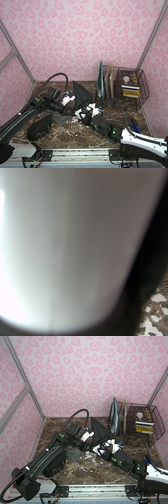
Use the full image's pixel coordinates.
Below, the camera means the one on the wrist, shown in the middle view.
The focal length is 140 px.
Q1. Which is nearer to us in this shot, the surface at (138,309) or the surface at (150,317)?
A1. surface at (138,309)

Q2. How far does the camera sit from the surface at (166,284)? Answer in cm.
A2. 29.5

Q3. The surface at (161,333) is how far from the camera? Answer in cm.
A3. 27.3

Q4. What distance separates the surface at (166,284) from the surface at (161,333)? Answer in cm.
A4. 7.6

